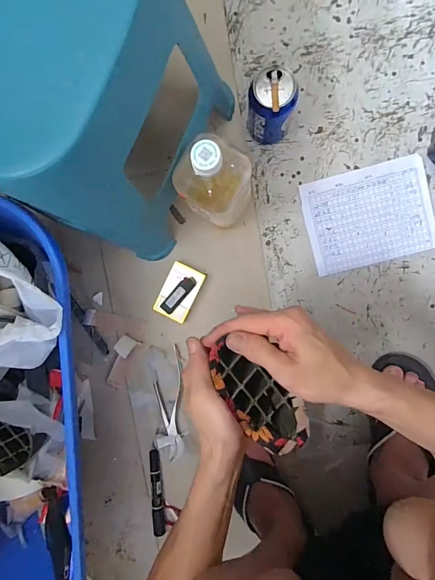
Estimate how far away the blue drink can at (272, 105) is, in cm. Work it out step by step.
Edge pixels: (275, 66), (272, 145)
True size across the view ≈ 11.2 cm
Apparent size = √((275 − 272)² + (145 − 66)²) = 79 px
Focal length ≈ 340 px
Depth = focal length × true size / apparent size = 340 × 11.2 / 79 = 48.2 cm
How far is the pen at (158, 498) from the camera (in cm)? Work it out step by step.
Edge pixels: (154, 448), (160, 537)
True size across the view ≈ 15.2 cm
Apparent size = √((160 − 154)² + (537 − 448)²) = 89 px
Depth = focal length × true size / apparent size = 340 × 15.2 / 89 = 58.1 cm
